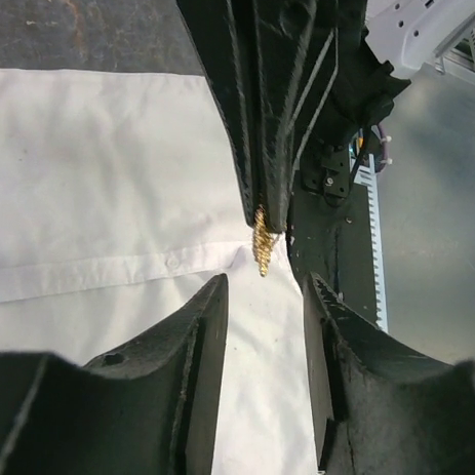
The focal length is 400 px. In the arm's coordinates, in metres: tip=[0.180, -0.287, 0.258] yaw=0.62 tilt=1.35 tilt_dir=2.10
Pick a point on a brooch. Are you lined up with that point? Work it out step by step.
Brooch: pixel (263, 241)
Where the gripper would land if lowered straight down: (167, 365)
Gap right in the image ≈ -0.001 m
Gap up in the image ≈ 0.016 m
Image right, in the arm's axes = (cos(yaw), sin(yaw)) = (cos(0.62), sin(0.62)) = (0.814, 0.581)
Image up, in the arm's axes = (-sin(yaw), cos(yaw)) = (-0.581, 0.814)
Move = gap right · image right + gap up · image up = -0.001 · (0.814, 0.581) + 0.016 · (-0.581, 0.814) = (-0.010, 0.012) m
Goal = tip + move = (0.180, -0.287) + (-0.010, 0.012) = (0.170, -0.275) m
Distance to move = √((-0.010)² + 0.012²) = 0.016 m
Lined up (within 0.02 m)? 0.016 < 0.02, so yes
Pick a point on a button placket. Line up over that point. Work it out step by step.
Button placket: pixel (78, 275)
Where the gripper would land if lowered straight down: (167, 365)
Gap right in the image ≈ -0.086 m
Gap up in the image ≈ 0.072 m
Image right, in the arm's axes = (cos(yaw), sin(yaw)) = (cos(0.62), sin(0.62)) = (0.814, 0.581)
Image up, in the arm's axes = (-sin(yaw), cos(yaw)) = (-0.581, 0.814)
Move = gap right · image right + gap up · image up = -0.086 · (0.814, 0.581) + 0.072 · (-0.581, 0.814) = (-0.112, 0.009) m
Goal = tip + move = (0.180, -0.287) + (-0.112, 0.009) = (0.068, -0.278) m
Distance to move = √((-0.112)² + 0.009²) = 0.112 m
Already lined up (within 0.02 m)? 0.112 ≥ 0.02, so no
